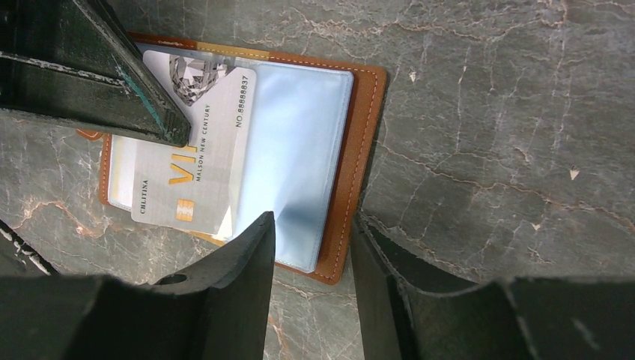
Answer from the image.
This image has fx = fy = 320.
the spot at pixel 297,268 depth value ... 0.165 m.
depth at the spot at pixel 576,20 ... 0.117 m.
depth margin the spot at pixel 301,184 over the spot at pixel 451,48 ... 0.025 m.
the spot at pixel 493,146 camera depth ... 0.130 m.
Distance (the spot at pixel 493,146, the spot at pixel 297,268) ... 0.106 m.
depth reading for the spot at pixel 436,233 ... 0.142 m.
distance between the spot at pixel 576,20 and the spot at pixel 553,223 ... 0.075 m.
